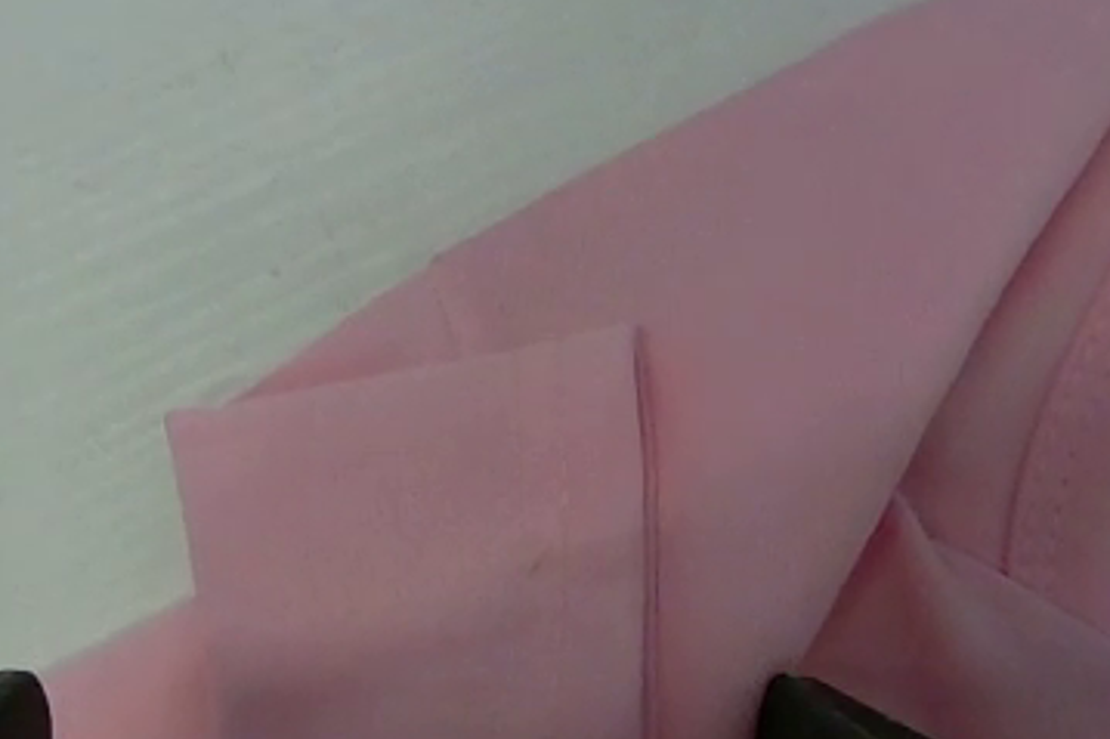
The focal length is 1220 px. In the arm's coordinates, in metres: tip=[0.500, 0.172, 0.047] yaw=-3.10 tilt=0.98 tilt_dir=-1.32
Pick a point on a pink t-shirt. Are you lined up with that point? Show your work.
Pink t-shirt: pixel (904, 258)
Going straight down, the gripper lands at: (397, 681)
Gap right in the image: about 0.064 m
Gap up in the image: about 0.053 m
Image right, in the arm's axes = (cos(yaw), sin(yaw)) = (cos(-3.10), sin(-3.10)) = (-0.999, -0.042)
Image up, in the arm's axes = (-sin(yaw), cos(yaw)) = (0.042, -0.999)
Move = gap right * image right + gap up * image up = 0.064 * (-0.999, -0.042) + 0.053 * (0.042, -0.999) = (-0.062, -0.056) m
Target = tip + move = (0.500, 0.172) + (-0.062, -0.056) = (0.438, 0.116) m
Distance to move = sqrt((-0.062)^2 + (-0.056)^2) = 0.084 m
Lined up (within 0.02 m)? 0.084 >= 0.02, so no
